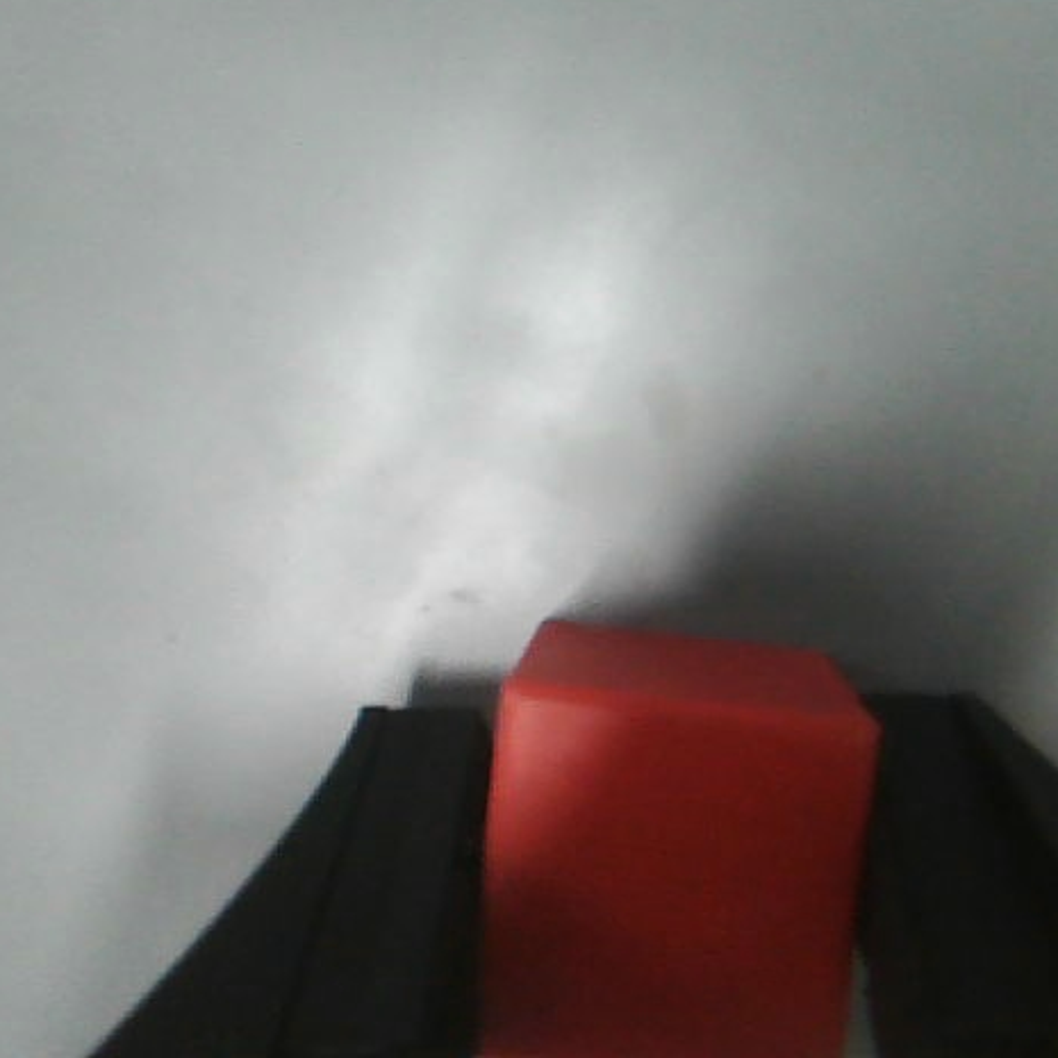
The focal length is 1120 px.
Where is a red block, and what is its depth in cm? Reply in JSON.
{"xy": [683, 779], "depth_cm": 9.7}
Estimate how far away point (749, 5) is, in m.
0.13
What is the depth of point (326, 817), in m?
0.09
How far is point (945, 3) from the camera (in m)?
0.13
